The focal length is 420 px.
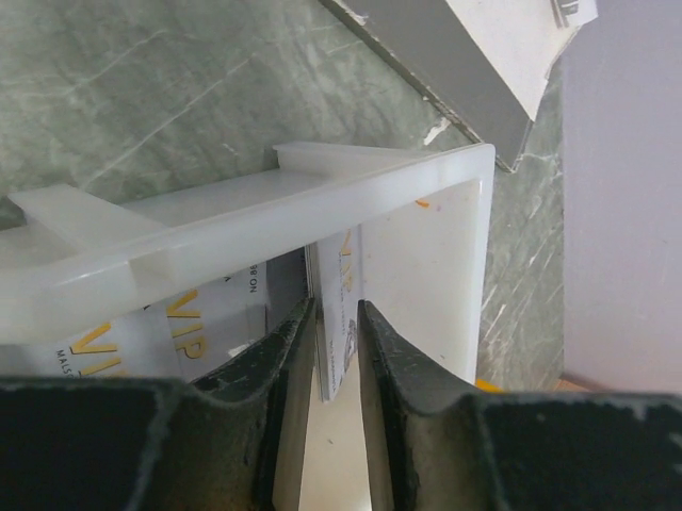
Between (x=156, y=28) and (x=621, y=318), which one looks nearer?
(x=156, y=28)

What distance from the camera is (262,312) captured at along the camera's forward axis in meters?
0.176

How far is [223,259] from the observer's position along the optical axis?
0.083 metres

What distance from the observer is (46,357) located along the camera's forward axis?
0.121 metres

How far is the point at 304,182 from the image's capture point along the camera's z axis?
148 millimetres

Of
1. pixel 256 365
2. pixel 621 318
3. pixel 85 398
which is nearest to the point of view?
pixel 85 398

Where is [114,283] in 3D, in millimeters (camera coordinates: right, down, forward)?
(-38, 4, 70)

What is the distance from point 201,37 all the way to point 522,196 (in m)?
0.327

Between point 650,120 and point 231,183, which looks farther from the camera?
point 650,120

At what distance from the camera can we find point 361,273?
197mm

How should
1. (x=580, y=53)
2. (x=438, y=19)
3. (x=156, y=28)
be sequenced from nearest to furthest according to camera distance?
(x=156, y=28)
(x=438, y=19)
(x=580, y=53)

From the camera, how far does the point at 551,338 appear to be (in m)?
0.589

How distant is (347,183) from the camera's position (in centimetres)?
10.5

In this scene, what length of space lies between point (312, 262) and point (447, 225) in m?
0.055

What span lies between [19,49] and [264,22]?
8.2 cm

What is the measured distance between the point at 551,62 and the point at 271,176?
284 mm

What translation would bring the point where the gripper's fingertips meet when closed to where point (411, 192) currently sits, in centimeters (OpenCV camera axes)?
(2.0, -3.8, -2.8)

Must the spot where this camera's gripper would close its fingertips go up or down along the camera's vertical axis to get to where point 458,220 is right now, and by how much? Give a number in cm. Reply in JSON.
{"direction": "up", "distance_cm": 3.3}

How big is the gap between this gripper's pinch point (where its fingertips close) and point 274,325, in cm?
4.5

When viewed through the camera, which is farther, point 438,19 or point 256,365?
point 438,19

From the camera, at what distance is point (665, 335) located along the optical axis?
20.67 inches

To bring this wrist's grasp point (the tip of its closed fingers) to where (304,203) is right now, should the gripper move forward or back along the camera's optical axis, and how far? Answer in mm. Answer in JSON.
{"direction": "back", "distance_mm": 54}

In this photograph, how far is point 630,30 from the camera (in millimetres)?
341

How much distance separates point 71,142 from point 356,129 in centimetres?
12.6

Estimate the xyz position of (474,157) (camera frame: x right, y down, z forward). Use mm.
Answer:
(46, -35, 143)

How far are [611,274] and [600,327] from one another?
4.32 inches

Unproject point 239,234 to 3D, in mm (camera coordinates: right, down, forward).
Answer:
(-20, -5, 85)
